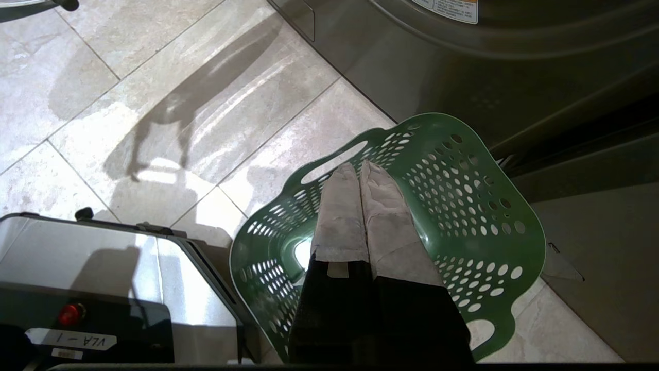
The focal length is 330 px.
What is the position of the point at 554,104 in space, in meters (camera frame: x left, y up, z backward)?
(-0.281, 0.102, -0.413)

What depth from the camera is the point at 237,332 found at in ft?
1.536

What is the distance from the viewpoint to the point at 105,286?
460 millimetres

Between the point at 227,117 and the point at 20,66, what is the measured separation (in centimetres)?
49.5

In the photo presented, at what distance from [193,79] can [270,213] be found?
487 millimetres

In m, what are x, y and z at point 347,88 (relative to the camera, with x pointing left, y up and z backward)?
(-0.039, 0.230, -0.782)

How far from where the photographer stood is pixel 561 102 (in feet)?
1.325

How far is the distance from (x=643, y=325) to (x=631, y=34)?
52.7cm

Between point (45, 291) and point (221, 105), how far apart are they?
0.476m

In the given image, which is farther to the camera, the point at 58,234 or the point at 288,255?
the point at 288,255

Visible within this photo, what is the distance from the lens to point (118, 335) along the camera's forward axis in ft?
1.500

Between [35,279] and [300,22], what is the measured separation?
2.177 ft

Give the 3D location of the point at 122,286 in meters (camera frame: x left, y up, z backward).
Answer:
(0.293, -0.141, -0.461)

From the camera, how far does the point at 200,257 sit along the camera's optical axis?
52.2 centimetres

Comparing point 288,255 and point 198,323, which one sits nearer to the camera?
point 198,323

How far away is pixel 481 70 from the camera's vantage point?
42.8 centimetres

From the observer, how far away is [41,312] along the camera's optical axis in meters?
0.452

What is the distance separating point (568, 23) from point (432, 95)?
0.727 ft

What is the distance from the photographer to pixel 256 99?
2.526 ft

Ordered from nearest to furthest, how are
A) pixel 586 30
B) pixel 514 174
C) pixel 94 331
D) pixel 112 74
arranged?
pixel 586 30 < pixel 94 331 < pixel 514 174 < pixel 112 74

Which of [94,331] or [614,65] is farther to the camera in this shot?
[94,331]

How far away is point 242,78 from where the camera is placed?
0.781 meters

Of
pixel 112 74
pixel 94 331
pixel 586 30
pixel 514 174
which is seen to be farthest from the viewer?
pixel 112 74
